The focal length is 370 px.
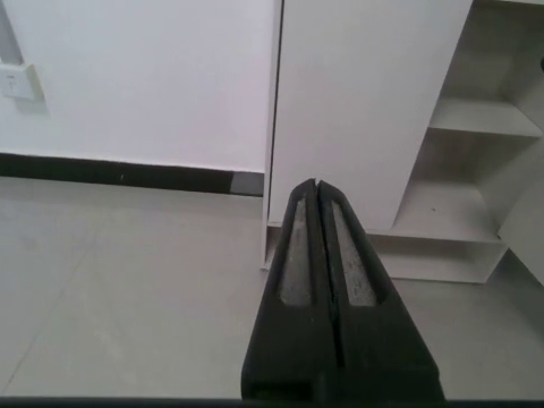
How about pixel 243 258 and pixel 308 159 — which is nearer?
pixel 308 159

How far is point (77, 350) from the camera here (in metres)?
0.562

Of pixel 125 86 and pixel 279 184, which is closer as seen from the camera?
pixel 279 184

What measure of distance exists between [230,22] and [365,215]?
1.369 ft

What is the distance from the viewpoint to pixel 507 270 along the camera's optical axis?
2.504 feet

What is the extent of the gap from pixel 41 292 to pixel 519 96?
891 millimetres

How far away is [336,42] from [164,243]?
1.636 feet

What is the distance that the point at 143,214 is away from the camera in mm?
796

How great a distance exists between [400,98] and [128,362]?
0.548 m

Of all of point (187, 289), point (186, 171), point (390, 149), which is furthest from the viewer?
point (186, 171)

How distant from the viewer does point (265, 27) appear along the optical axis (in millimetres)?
660

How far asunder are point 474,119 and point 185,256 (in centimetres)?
57.3

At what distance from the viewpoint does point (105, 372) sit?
1.769 ft

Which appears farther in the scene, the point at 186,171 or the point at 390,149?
the point at 186,171

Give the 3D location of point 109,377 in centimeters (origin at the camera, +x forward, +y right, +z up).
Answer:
(53.4, -23.6, -25.3)

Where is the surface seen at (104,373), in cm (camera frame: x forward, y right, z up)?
(53.9, -24.5, -24.9)

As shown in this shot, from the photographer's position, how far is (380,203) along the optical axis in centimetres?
60.0

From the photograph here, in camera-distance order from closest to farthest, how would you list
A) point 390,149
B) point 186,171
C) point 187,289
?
point 390,149
point 187,289
point 186,171

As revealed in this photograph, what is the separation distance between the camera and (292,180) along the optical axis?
0.575 meters

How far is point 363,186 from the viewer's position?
57.9cm

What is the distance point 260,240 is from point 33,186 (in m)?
0.527

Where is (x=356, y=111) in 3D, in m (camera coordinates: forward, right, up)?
(0.500, 0.115, 0.126)

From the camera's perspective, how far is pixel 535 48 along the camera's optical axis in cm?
58.5
